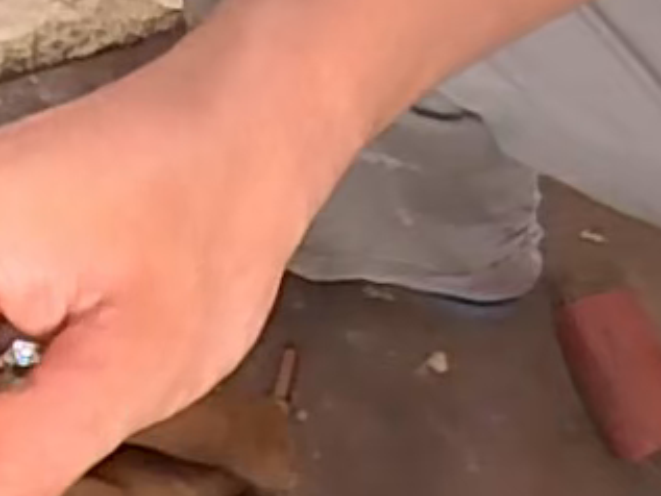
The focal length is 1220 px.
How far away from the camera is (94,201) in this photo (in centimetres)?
21.3

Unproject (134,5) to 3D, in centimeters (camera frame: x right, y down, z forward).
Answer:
(-14.2, -17.6, 87.4)

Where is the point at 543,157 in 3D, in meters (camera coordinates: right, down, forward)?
(0.079, -0.034, 0.451)

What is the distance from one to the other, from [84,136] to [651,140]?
0.242 meters

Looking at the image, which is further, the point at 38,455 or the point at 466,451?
the point at 466,451

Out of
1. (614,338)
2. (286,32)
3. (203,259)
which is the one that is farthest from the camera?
(614,338)

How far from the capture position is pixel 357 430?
0.763m

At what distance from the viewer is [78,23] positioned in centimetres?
86.8

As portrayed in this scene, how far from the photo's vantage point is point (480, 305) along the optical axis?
75.5 cm

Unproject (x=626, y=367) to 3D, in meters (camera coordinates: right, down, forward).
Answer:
(0.179, 0.072, 0.739)

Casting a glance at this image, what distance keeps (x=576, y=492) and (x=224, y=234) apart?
0.574 meters

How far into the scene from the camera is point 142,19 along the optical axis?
34.25 inches

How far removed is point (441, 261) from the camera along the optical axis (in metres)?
0.658

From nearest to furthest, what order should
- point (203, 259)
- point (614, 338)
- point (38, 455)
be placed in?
1. point (38, 455)
2. point (203, 259)
3. point (614, 338)

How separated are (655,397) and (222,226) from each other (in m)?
0.559

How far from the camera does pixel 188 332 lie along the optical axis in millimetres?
221

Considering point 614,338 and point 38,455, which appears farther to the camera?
point 614,338

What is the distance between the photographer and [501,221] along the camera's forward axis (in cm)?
64.3

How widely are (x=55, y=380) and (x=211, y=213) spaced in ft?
0.137

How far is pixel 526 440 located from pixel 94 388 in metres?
0.586

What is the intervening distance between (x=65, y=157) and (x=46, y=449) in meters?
0.051

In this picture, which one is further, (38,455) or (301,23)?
(301,23)

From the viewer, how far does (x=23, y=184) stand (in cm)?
20.7
